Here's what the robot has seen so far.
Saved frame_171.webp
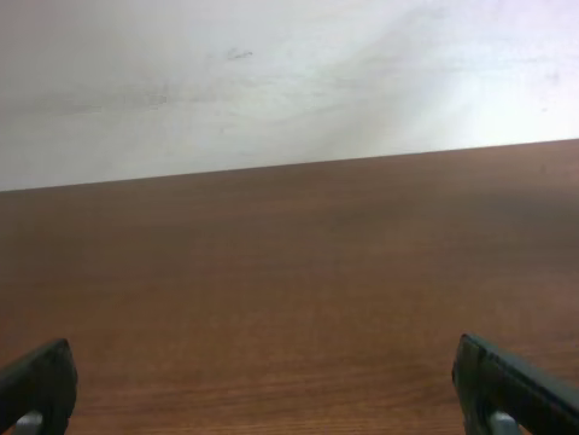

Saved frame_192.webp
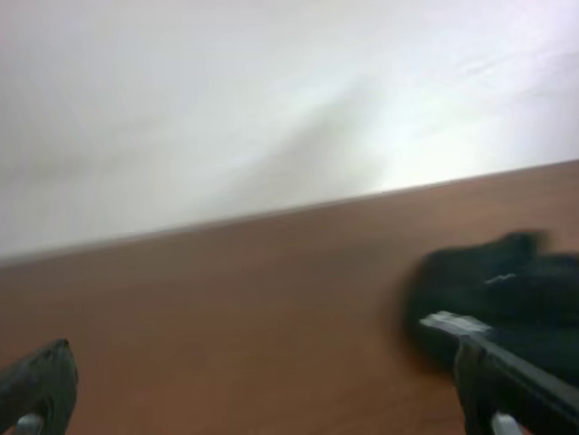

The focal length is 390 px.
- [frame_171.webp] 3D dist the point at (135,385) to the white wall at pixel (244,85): 43cm
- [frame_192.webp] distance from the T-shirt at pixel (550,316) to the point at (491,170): 43cm
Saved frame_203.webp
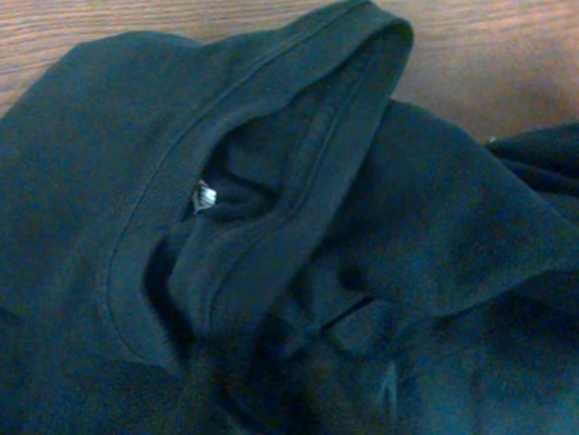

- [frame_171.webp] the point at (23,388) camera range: 7cm
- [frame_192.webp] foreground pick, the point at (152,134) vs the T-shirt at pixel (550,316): the T-shirt at pixel (550,316)
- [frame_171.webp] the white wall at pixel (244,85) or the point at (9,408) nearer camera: the point at (9,408)
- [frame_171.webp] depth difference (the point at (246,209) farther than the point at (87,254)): 7cm
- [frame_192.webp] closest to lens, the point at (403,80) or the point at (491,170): the point at (403,80)
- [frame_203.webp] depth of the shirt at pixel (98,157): 13cm
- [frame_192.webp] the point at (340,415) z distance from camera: 31cm
